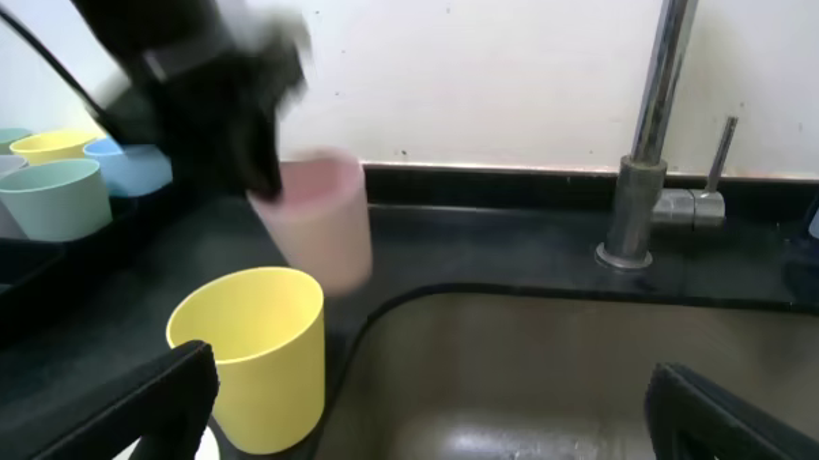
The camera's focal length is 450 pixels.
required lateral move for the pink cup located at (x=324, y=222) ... left
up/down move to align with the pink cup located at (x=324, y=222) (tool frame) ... 6.8 centimetres down
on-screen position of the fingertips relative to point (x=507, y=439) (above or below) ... above
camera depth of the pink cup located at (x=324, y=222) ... 30.1 centimetres
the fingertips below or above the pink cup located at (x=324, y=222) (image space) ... below
